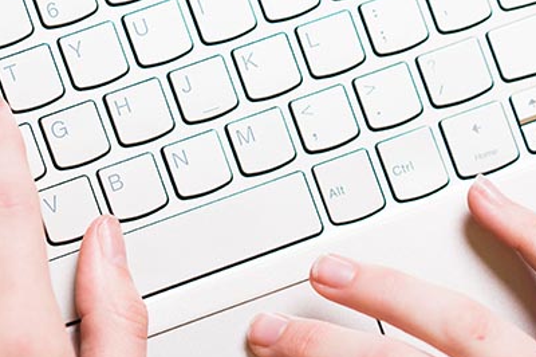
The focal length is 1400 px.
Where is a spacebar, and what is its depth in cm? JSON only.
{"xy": [208, 238], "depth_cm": 39.6}
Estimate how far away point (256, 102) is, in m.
0.397
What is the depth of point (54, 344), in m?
0.392
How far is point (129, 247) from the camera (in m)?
0.395
